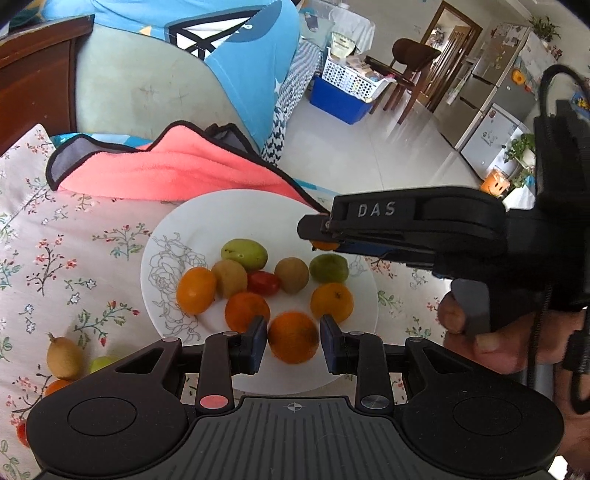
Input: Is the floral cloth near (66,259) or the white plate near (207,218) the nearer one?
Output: the floral cloth
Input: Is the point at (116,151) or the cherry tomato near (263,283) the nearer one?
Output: the cherry tomato near (263,283)
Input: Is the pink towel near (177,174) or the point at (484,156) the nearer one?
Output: the pink towel near (177,174)
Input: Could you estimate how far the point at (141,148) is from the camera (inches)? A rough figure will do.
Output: 11 inches
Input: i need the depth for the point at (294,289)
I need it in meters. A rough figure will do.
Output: 0.22 meters
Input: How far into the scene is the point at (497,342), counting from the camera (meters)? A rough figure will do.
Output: 0.10 meters
